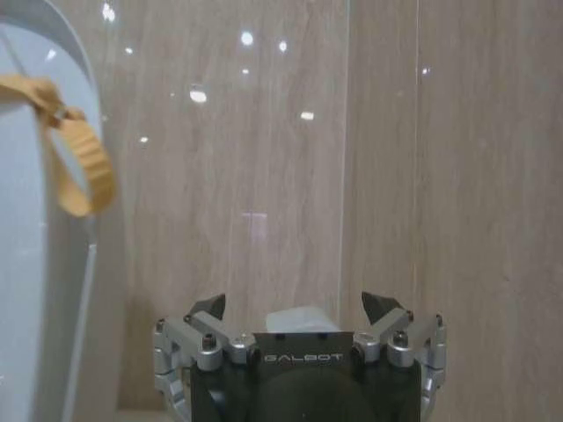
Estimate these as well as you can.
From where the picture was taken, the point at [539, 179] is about 20.6 centimeters away.
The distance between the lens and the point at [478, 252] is 25.2 centimeters.
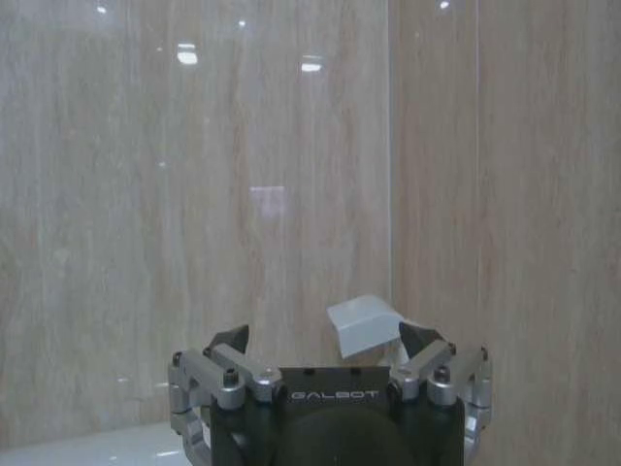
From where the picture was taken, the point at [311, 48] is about 62.0 centimeters away.
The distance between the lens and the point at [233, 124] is 57.9 centimeters.
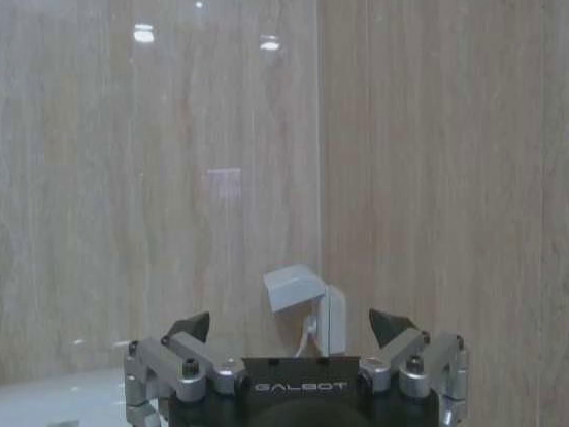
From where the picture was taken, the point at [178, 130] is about 73.8 centimeters away.
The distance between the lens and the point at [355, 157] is 63.7 centimeters.
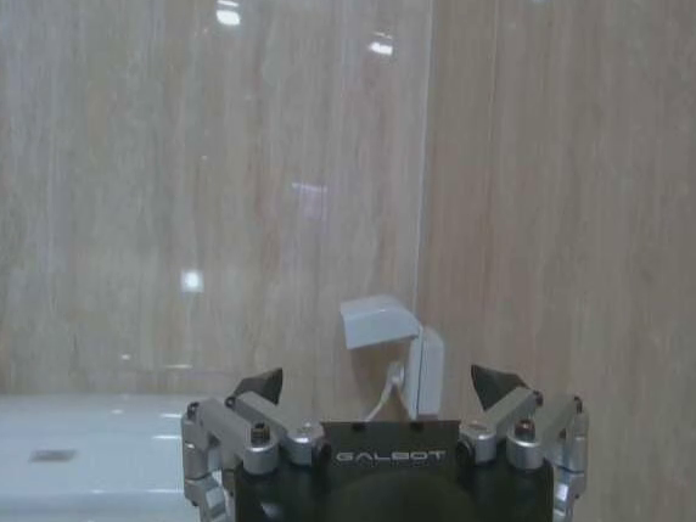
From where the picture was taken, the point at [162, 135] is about 66.8 centimeters away.
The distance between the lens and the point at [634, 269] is 28.1 centimeters.
